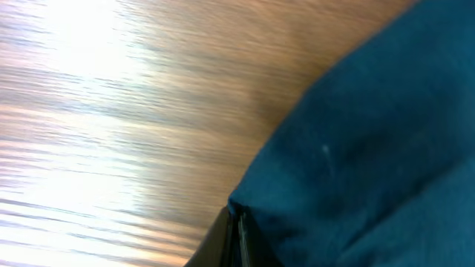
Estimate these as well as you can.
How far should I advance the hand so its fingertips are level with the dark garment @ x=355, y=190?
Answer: 0.9 centimetres
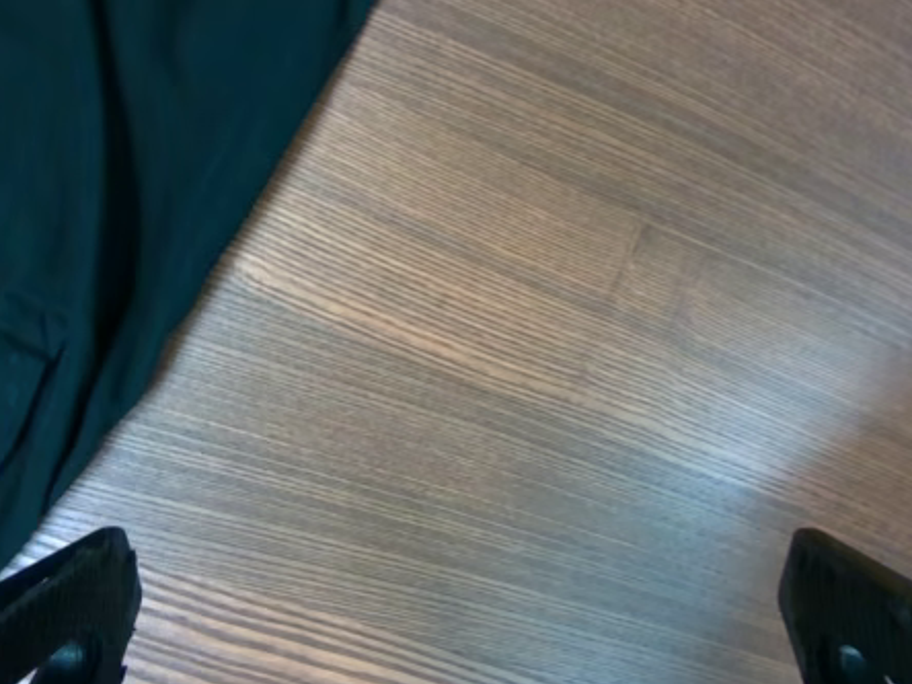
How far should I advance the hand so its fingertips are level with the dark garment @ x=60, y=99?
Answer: 18.9 centimetres
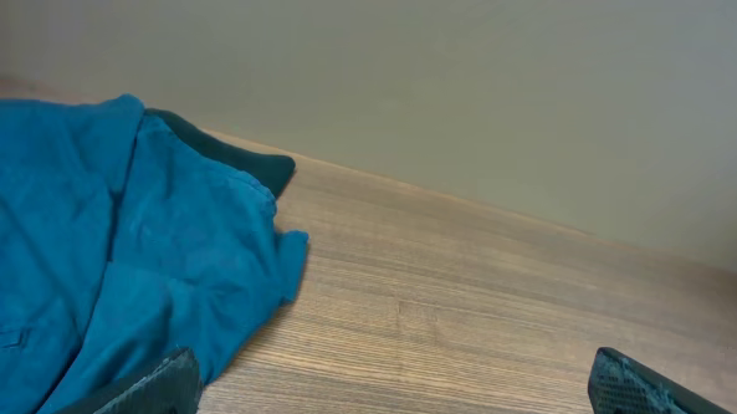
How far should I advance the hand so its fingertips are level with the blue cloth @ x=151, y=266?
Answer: 19.1 centimetres
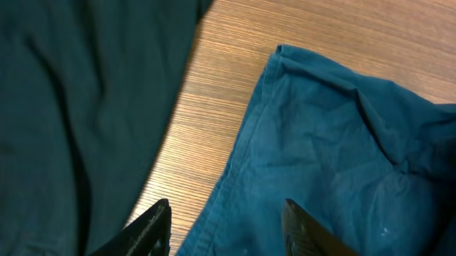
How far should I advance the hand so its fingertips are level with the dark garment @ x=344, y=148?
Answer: 15.4 centimetres
